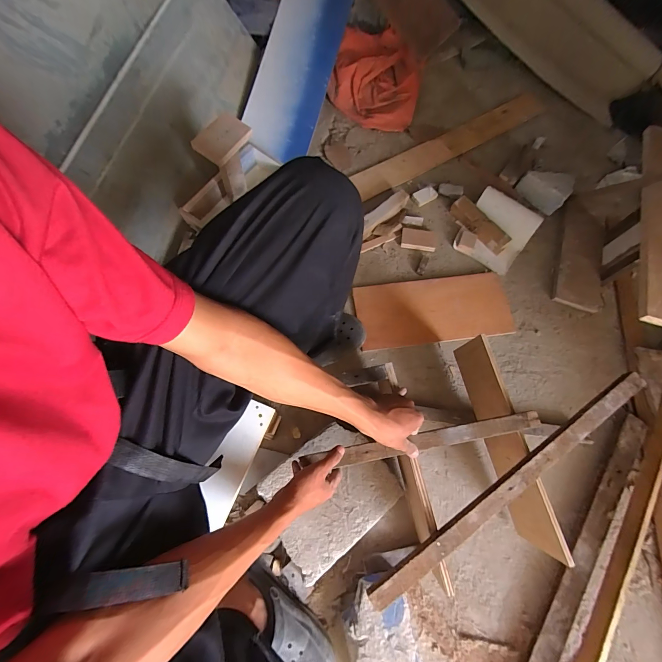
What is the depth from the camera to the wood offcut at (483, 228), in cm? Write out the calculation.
Edge pixels: (453, 202), (503, 249)
Actual size parallel to the image plane ≈ 19.3 cm
Apparent size = √((503 - 453)² + (249 - 202)²) = 69 px
Focal length ≈ 320 px
Distance from the camera = focal length · actual size / apparent size = 320 · 19.3 / 69 = 89.5 cm
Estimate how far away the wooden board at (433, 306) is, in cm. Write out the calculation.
Edge pixels: (358, 318), (507, 300)
Actual size parallel to the image plane ≈ 39.3 cm
Apparent size = √((507 - 358)² + (318 - 300)²) = 150 px
Distance from the camera = focal length · actual size / apparent size = 320 · 39.3 / 150 = 83.8 cm
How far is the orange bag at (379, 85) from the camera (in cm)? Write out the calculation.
Edge pixels: (389, 27), (388, 131)
Actual size parallel to the image plane ≈ 35.4 cm
Apparent size = √((389 - 388)² + (131 - 27)²) = 104 px
Distance from the camera = focal length · actual size / apparent size = 320 · 35.4 / 104 = 108.9 cm
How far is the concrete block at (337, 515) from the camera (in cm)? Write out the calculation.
Edge pixels: (286, 552), (388, 466)
Actual size parallel to the image plane ≈ 27.6 cm
Apparent size = √((388 - 286)² + (552 - 466)²) = 133 px
Distance from the camera = focal length · actual size / apparent size = 320 · 27.6 / 133 = 66.4 cm
